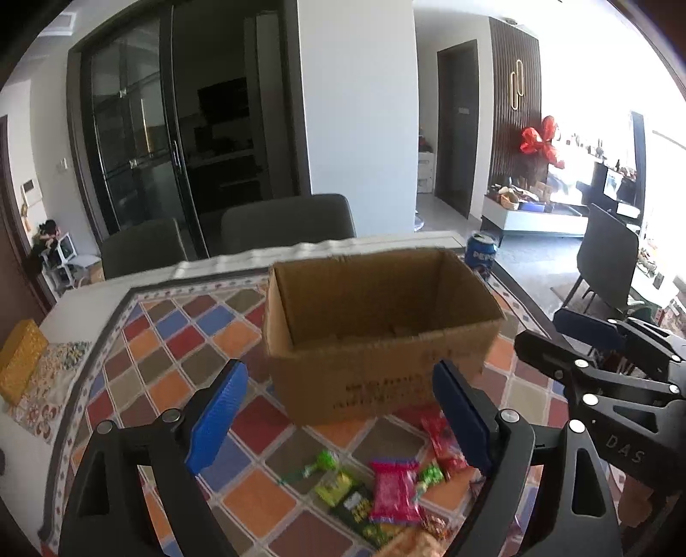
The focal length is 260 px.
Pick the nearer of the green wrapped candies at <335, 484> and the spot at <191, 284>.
The green wrapped candies at <335, 484>
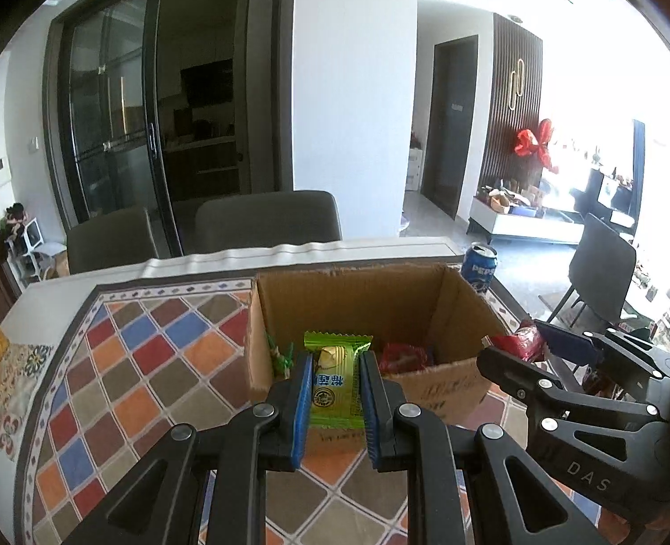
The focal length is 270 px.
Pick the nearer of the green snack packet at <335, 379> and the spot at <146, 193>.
The green snack packet at <335, 379>
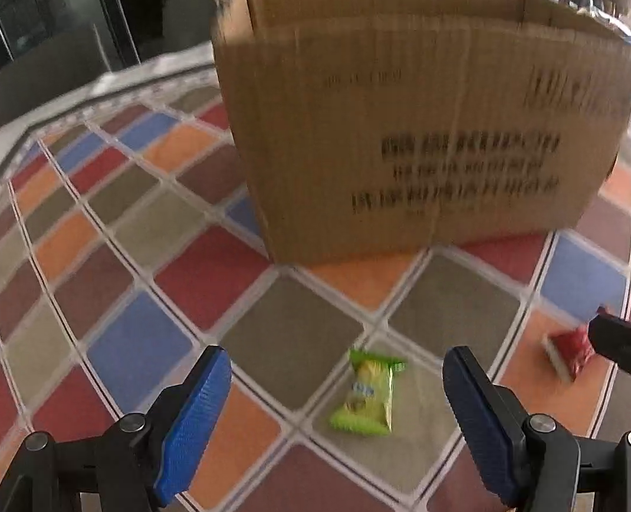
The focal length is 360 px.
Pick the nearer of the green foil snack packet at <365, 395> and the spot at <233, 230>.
The green foil snack packet at <365, 395>
